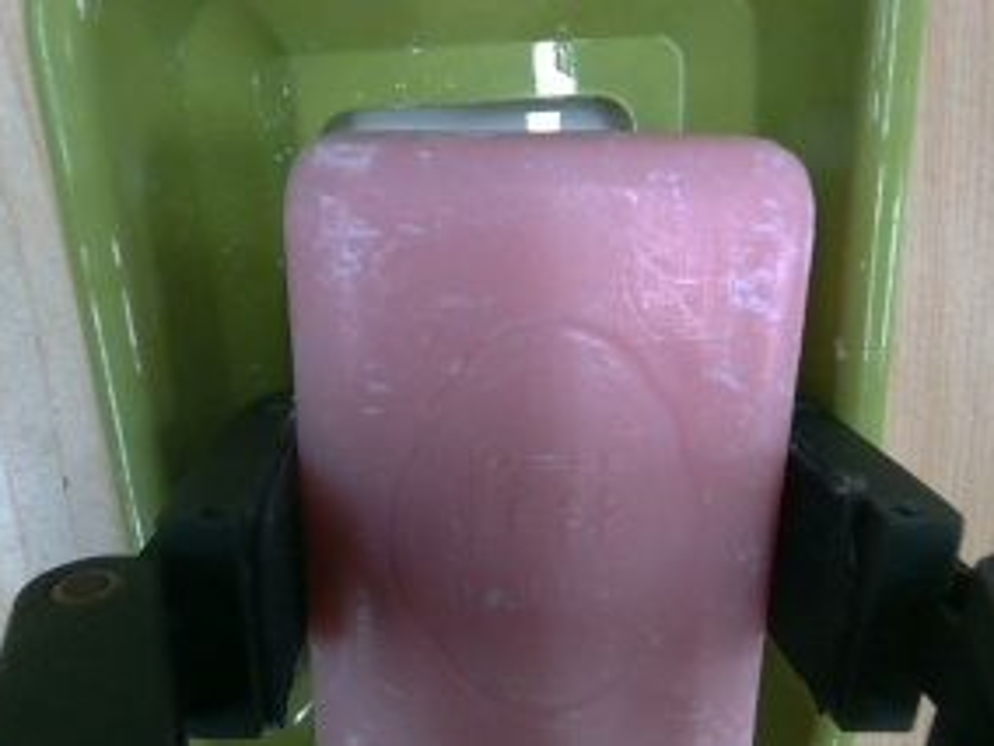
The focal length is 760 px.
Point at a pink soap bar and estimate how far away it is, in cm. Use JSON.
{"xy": [547, 281], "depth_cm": 6.2}
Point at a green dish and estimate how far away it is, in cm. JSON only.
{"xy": [190, 85], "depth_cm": 8.7}
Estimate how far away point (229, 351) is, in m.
0.098
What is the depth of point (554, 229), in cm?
6.1
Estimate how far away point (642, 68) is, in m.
0.101
